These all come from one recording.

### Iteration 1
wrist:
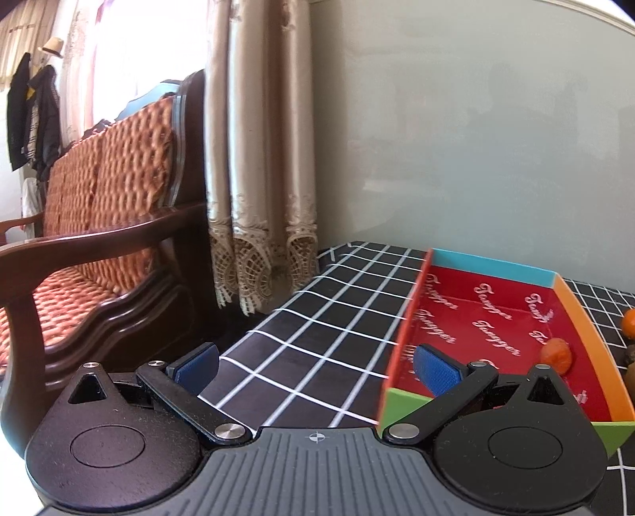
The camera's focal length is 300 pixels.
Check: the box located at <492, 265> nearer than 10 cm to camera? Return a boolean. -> false
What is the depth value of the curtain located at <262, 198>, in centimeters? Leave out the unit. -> 51.4

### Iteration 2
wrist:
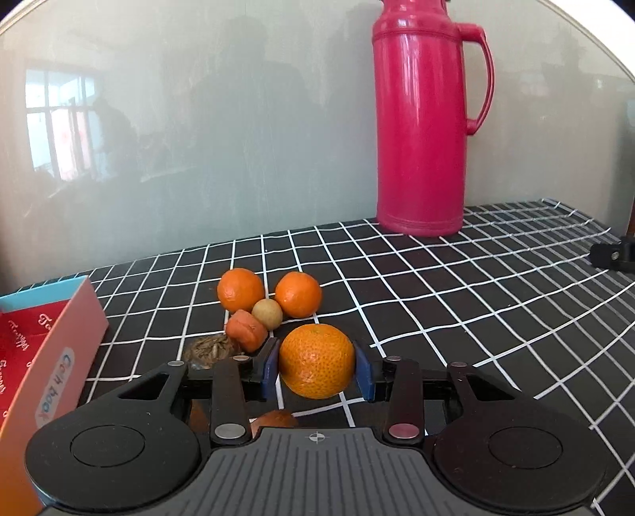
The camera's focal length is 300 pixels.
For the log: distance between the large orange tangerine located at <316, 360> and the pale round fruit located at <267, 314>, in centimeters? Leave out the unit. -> 11.3
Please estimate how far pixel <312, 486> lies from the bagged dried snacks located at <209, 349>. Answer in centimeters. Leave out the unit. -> 16.0
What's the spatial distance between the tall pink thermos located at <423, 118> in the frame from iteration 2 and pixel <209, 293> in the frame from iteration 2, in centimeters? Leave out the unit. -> 33.0
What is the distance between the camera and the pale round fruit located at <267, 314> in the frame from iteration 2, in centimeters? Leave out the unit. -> 22.9

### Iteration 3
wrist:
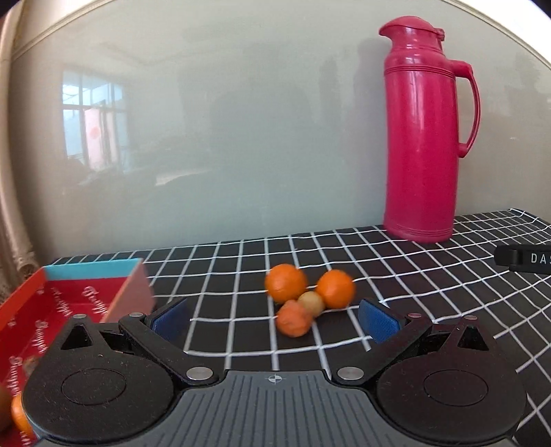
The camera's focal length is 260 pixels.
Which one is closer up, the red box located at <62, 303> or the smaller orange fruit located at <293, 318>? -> smaller orange fruit
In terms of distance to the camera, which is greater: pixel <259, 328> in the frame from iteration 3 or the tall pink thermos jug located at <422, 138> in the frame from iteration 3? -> tall pink thermos jug located at <422, 138> in the frame from iteration 3
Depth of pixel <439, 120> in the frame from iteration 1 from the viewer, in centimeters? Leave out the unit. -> 44.7
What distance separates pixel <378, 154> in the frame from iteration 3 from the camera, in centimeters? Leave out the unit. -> 43.5
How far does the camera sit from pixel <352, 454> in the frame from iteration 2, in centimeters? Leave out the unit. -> 5.3
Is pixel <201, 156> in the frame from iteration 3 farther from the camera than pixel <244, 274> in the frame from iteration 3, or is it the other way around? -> pixel <201, 156> in the frame from iteration 3
